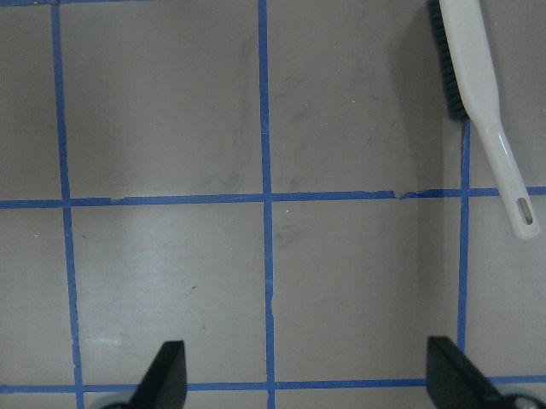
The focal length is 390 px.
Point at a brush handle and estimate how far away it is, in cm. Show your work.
Position in the image: (510, 185)
Endpoints: (490, 126), (529, 238)
Apparent size = √((529 − 490)² + (238 − 126)²) = 119 px
True size ≈ 12.0 cm
Distance from the camera = focal length × true size ÷ apparent size = 390 × 12.0 ÷ 119 = 39.3 cm
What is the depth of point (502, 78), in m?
0.464
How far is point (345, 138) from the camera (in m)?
0.472
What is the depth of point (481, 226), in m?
0.481
